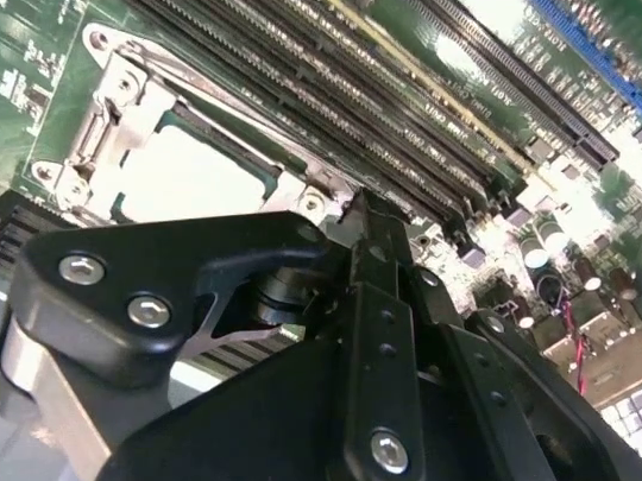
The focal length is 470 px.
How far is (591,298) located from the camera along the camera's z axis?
0.178 m

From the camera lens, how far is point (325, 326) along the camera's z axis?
0.334 feet

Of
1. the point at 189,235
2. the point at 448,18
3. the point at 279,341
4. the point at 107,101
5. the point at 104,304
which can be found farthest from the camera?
the point at 279,341

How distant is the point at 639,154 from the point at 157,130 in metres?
0.158

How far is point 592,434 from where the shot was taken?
3.43 inches

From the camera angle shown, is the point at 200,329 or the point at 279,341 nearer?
the point at 200,329

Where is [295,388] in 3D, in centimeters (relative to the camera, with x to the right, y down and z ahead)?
(-0.4, 2.3, 7.4)

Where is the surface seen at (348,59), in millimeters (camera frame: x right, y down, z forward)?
(8, -53, 139)

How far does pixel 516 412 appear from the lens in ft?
0.259

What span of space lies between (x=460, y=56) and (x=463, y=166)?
1.40 inches

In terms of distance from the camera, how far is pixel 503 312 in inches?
7.16

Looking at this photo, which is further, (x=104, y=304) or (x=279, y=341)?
(x=279, y=341)

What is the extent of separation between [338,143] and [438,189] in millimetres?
38

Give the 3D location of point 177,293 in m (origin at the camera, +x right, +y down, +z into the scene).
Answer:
(-0.023, 0.009, 0.076)

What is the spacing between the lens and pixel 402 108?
0.482ft

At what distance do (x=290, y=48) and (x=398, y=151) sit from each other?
0.153 feet

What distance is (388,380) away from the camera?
74mm

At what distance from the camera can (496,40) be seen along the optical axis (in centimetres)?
12.8

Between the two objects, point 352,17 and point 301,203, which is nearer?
point 352,17

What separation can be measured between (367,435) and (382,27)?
0.114m

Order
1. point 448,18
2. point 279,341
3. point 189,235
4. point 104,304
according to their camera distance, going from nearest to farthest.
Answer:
1. point 104,304
2. point 189,235
3. point 448,18
4. point 279,341

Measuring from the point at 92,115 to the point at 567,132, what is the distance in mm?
148

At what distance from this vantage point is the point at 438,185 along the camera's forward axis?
0.528 ft
